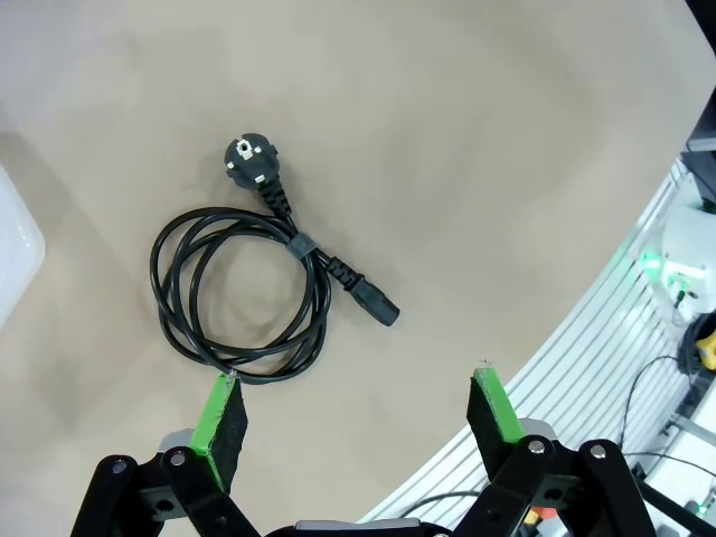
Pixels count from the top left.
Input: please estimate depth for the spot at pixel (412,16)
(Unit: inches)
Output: Roughly 11.3 in.
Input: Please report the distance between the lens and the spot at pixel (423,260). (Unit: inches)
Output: Roughly 12.4 in.
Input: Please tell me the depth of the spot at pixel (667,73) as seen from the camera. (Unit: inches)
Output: Roughly 14.2 in.
